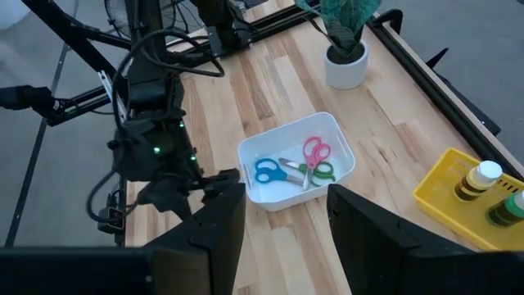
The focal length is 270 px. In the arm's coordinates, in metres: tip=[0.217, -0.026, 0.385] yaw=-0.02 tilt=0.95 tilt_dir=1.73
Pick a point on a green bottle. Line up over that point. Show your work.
Green bottle: pixel (504, 214)
Going straight down, the gripper lands at: (327, 287)
Error right in the image ≈ 0.266 m
Error up in the image ≈ 0.084 m
Image right, in the arm's axes = (cos(yaw), sin(yaw)) = (cos(-0.02), sin(-0.02)) = (1.000, -0.020)
Image up, in the arm's axes = (-sin(yaw), cos(yaw)) = (0.020, 1.000)
Move = error right × image right + error up × image up = 0.266 × (1.000, -0.020) + 0.084 × (0.020, 1.000) = (0.268, 0.079) m
Goal = tip + move = (0.217, -0.026) + (0.268, 0.079) = (0.485, 0.053) m
Length of the move = √(0.268² + 0.079²) = 0.279 m
Lined up to begin with (within 0.02 m)? 0.279 ≥ 0.02, so no
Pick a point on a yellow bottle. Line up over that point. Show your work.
Yellow bottle: pixel (481, 179)
Going straight down, the gripper lands at: (327, 287)
Error right in the image ≈ 0.236 m
Error up in the image ≈ 0.124 m
Image right, in the arm's axes = (cos(yaw), sin(yaw)) = (cos(-0.02), sin(-0.02)) = (1.000, -0.020)
Image up, in the arm's axes = (-sin(yaw), cos(yaw)) = (0.020, 1.000)
Move = error right × image right + error up × image up = 0.236 × (1.000, -0.020) + 0.124 × (0.020, 1.000) = (0.238, 0.119) m
Goal = tip + move = (0.217, -0.026) + (0.238, 0.119) = (0.455, 0.093) m
Length of the move = √(0.238² + 0.119²) = 0.266 m
Lined up to begin with (within 0.02 m)? 0.266 ≥ 0.02, so no
